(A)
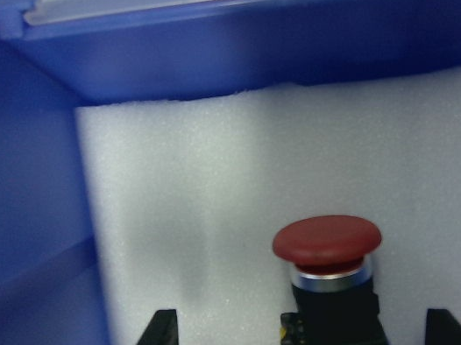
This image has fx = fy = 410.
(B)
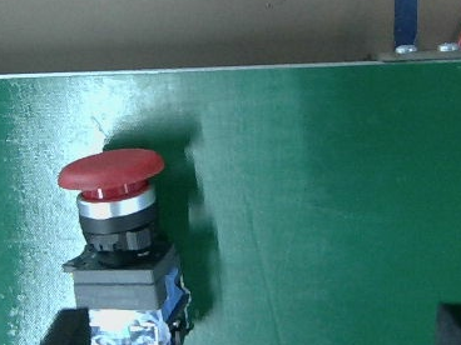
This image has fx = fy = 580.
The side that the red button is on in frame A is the right.
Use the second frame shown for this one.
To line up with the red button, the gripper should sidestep left.
